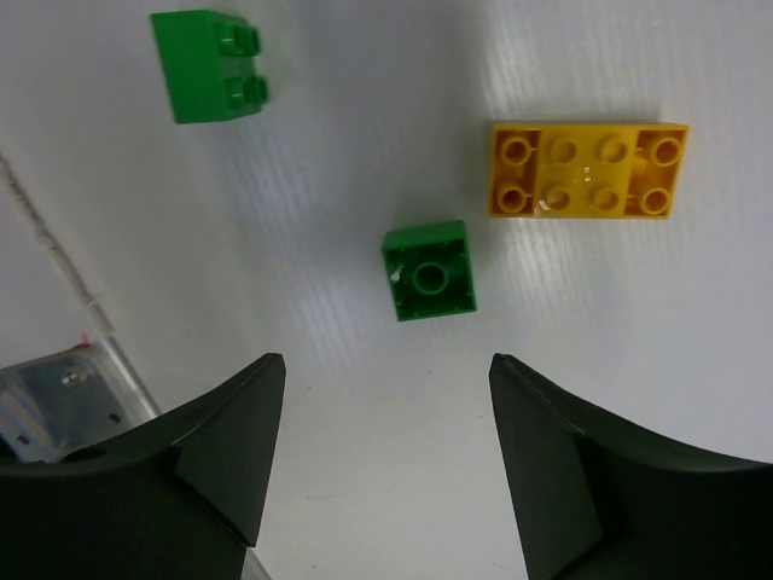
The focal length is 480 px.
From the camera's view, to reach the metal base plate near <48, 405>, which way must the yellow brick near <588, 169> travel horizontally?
left

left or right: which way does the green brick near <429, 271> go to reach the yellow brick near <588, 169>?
right

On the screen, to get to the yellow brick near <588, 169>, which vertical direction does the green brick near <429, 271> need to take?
up

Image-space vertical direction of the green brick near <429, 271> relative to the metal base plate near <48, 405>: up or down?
up

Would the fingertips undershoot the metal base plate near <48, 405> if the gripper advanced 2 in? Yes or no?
no

